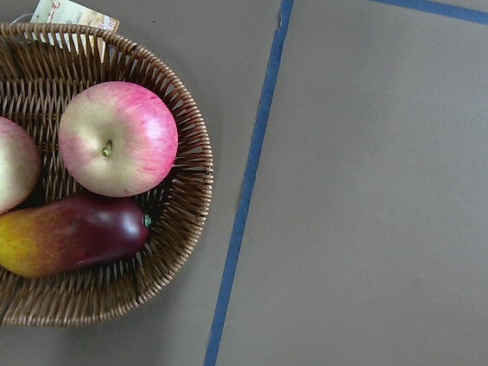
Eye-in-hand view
### Jaw opening for the pink apple located at (117, 129)?
(1) 11.6 cm
(2) 7.9 cm
(3) 17.0 cm
(4) 5.4 cm
(2) 7.9 cm

